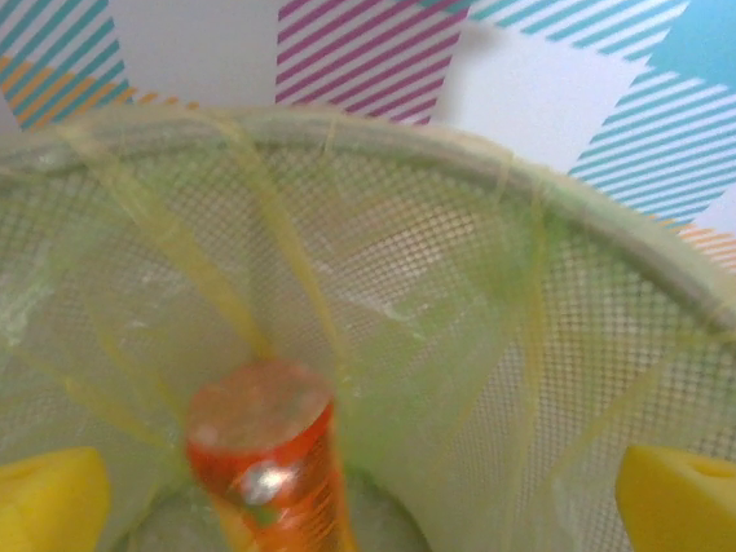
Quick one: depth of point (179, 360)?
The scene depth at point (179, 360) is 20.2 centimetres.
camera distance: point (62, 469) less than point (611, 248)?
yes
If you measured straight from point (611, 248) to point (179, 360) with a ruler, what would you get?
The real-world distance between point (611, 248) and point (179, 360) is approximately 16.1 centimetres.
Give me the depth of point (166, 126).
The scene depth at point (166, 126) is 12.6 centimetres.
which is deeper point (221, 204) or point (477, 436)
Comparing how far point (221, 204) and point (477, 436) are from the camera, the farther is point (477, 436).
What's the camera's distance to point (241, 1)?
Looking through the camera, point (241, 1) is about 24.3 centimetres away.
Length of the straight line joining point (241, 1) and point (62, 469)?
The distance separating point (241, 1) and point (62, 469) is roughly 23.1 centimetres.
